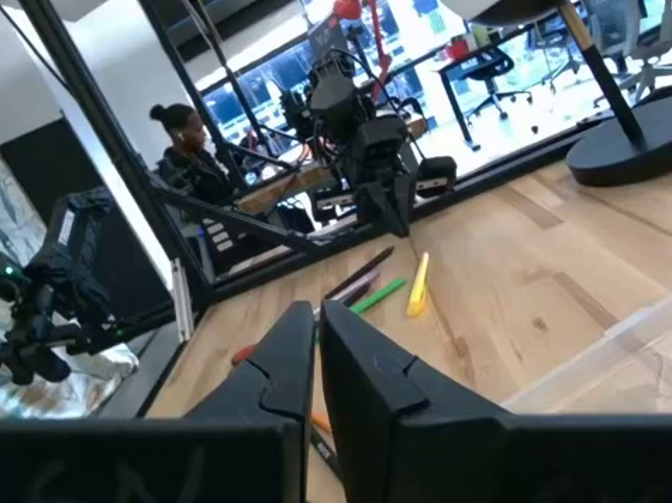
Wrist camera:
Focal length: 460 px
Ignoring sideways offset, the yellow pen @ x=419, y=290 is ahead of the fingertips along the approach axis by 377 mm.
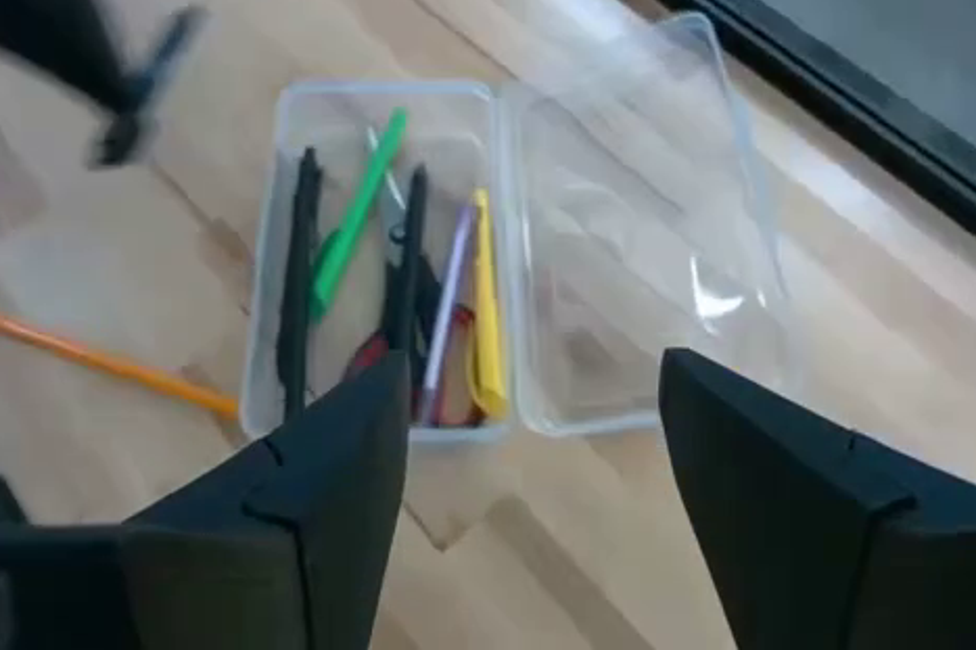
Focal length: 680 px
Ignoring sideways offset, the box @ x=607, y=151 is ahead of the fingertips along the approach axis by 337 mm.
